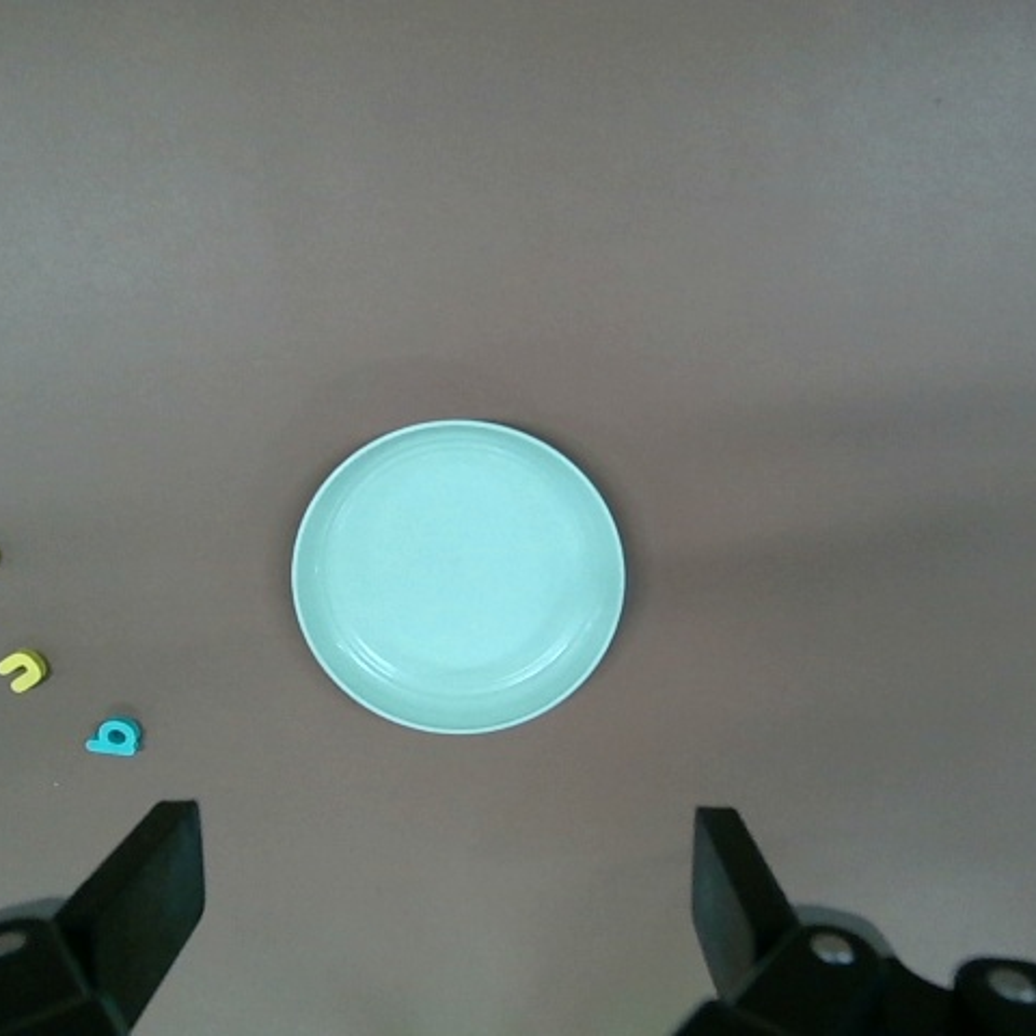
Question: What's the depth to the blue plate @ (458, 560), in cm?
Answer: Approximately 51.9 centimeters.

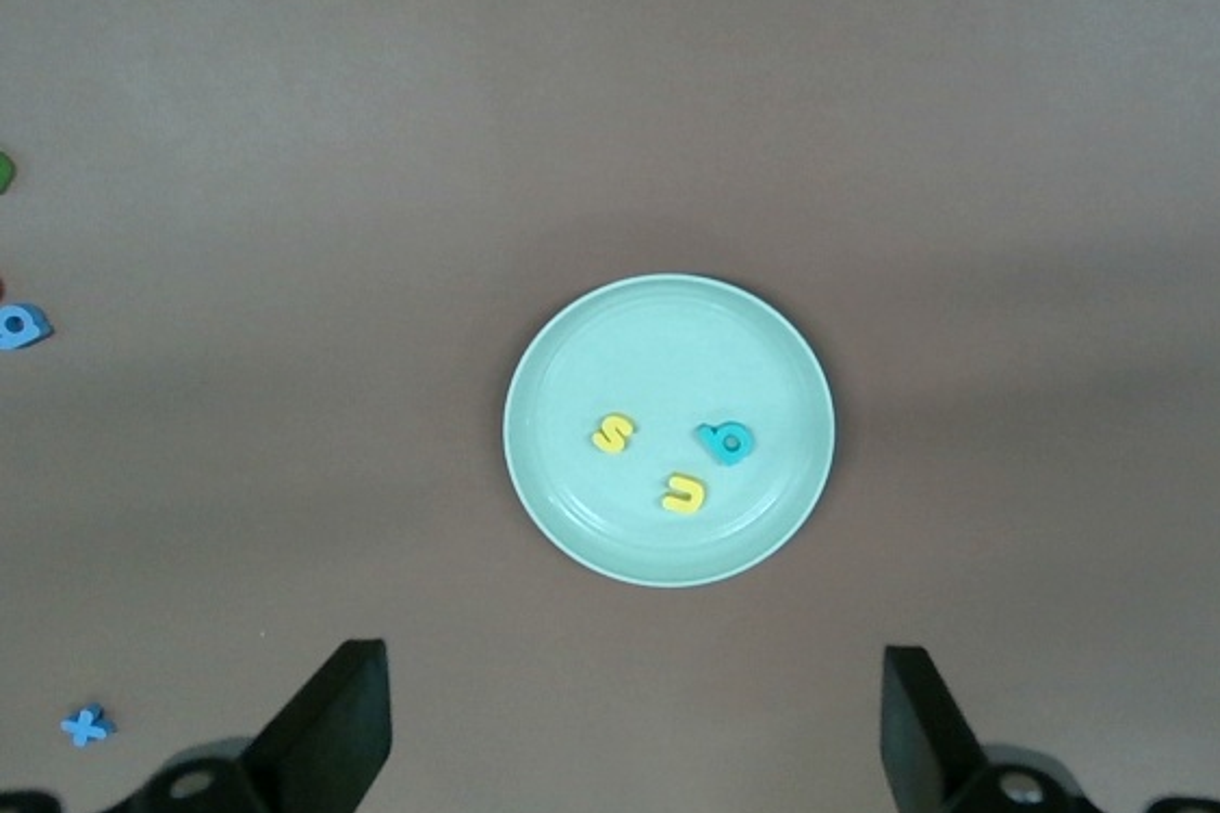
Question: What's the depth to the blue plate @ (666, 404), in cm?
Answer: Approximately 52.2 centimeters.

